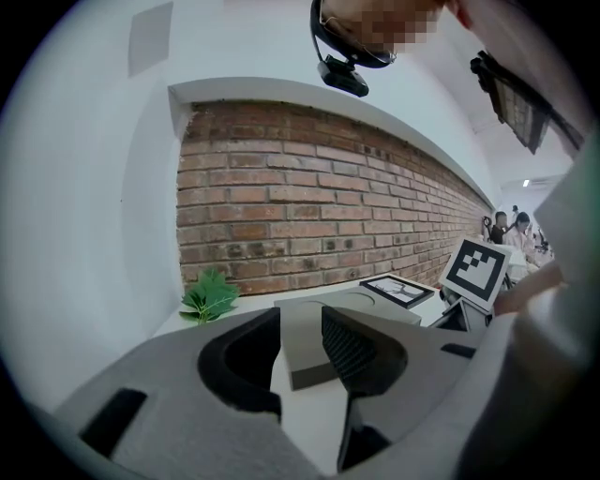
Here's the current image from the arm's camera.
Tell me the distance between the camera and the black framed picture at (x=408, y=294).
Depth: 13.5 inches.

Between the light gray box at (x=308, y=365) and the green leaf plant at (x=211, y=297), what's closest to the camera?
The light gray box, I think.

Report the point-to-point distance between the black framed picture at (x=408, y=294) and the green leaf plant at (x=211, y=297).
They're about 20.9 inches apart.

